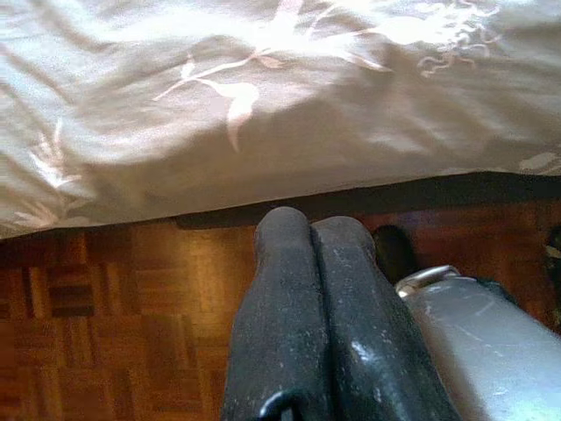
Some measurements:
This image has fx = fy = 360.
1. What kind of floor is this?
It is a brown wooden parquet floor.
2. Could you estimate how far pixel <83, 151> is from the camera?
32.0 centimeters
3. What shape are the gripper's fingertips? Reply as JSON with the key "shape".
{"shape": "rounded"}
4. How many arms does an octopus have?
Eight arms
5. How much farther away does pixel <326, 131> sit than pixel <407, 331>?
21.8 centimeters
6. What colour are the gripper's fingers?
The gripper's fingers are black.
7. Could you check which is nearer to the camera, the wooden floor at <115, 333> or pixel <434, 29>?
Pixel <434, 29>
